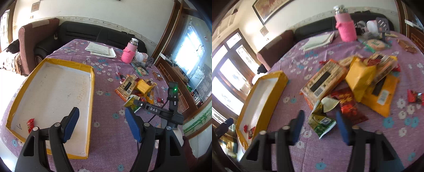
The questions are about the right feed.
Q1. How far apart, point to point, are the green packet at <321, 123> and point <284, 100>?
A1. 15.9 cm

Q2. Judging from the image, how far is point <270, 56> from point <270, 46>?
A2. 17.8 cm

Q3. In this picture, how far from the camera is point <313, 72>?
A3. 26.2 cm

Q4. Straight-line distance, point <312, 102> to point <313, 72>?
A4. 12.4 cm

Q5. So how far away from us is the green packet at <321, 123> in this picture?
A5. 12.7 cm

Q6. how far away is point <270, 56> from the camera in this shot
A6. 112.2 cm

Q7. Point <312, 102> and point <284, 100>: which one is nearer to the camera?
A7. point <312, 102>

